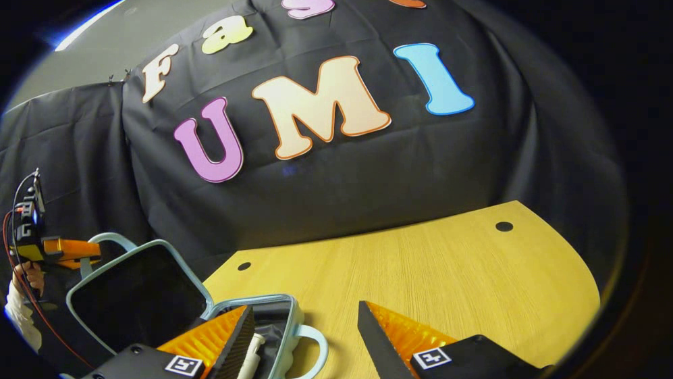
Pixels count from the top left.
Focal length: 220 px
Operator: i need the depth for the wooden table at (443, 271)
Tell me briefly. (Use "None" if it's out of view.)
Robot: About 42.5 cm from the camera.
